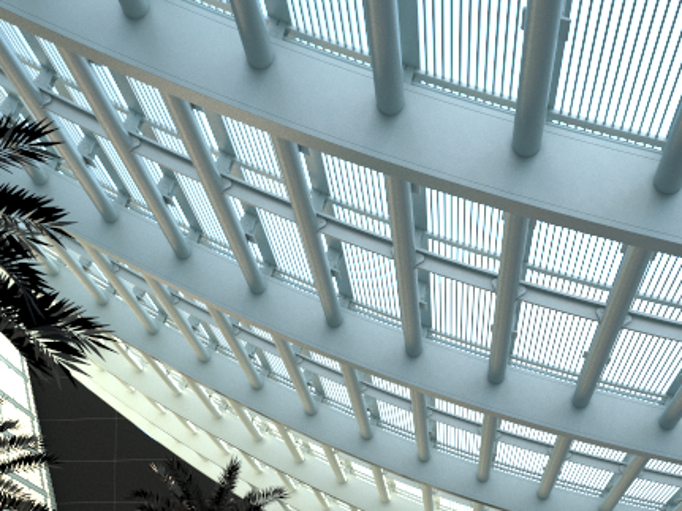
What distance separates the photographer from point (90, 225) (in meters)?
16.5

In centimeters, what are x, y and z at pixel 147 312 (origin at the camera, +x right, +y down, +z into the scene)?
(-297, 84, 2175)

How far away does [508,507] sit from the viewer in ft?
69.0

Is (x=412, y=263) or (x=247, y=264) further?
(x=247, y=264)

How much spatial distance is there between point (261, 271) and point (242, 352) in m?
4.05

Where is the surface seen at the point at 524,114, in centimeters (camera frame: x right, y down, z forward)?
(113, -82, 916)

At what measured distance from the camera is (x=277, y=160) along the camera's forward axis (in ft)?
38.4

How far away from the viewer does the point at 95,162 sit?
1592 centimetres

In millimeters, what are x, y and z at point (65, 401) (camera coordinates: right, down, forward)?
(-8268, 4196, 41732)

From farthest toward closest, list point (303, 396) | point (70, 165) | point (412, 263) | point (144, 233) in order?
point (303, 396)
point (144, 233)
point (70, 165)
point (412, 263)

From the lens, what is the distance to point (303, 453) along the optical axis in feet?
91.0

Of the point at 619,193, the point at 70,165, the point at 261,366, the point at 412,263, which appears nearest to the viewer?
the point at 619,193

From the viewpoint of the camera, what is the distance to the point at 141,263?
16.2 metres

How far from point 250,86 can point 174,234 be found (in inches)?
223

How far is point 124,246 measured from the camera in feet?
53.6

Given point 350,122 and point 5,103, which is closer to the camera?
point 350,122

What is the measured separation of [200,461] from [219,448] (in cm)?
709

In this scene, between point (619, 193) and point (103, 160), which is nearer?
point (619, 193)

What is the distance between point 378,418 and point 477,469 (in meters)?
1.73

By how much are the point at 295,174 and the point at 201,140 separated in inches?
38.1

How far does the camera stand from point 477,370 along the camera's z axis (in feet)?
50.9

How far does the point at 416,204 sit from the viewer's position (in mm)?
12446

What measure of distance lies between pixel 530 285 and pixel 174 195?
15.0ft
